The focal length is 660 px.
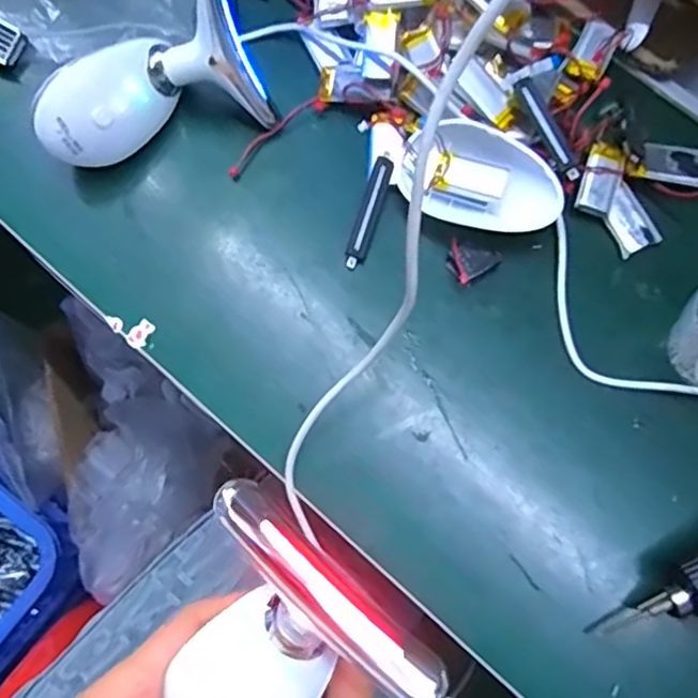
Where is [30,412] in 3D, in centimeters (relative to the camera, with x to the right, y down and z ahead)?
(-45.3, 9.1, 94.0)

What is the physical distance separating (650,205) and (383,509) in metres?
0.21

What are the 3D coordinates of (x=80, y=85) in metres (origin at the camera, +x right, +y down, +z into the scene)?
(-0.132, -0.130, 0.325)

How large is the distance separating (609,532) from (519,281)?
5.22 inches

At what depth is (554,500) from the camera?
322 millimetres

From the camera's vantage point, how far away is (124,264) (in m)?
0.36

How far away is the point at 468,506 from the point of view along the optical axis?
1.063 ft

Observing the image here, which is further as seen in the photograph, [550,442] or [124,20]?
[124,20]

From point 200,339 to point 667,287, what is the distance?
24.7cm

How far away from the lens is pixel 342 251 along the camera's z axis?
35.0 cm

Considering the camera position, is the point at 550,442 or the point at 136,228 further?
the point at 136,228

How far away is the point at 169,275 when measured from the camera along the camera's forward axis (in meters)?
0.35

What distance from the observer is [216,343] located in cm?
34.2

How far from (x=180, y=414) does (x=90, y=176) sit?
0.39m

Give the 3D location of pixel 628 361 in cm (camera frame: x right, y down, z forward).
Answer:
(14.3, 0.6, 33.7)

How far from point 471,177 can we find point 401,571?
0.20 meters

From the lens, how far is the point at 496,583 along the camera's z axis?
1.038ft

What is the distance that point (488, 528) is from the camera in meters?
0.32

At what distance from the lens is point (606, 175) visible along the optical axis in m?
0.35

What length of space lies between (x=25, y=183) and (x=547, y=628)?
1.190 ft

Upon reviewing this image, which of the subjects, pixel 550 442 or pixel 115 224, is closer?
pixel 550 442
